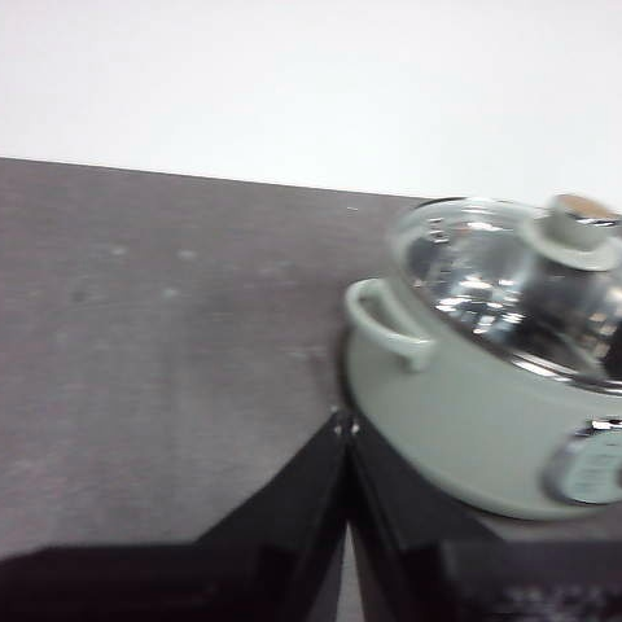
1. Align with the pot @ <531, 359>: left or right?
right
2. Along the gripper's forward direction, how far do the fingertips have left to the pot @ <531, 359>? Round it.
19 centimetres
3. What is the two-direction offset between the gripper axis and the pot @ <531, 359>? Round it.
right 10 centimetres / down 7 centimetres
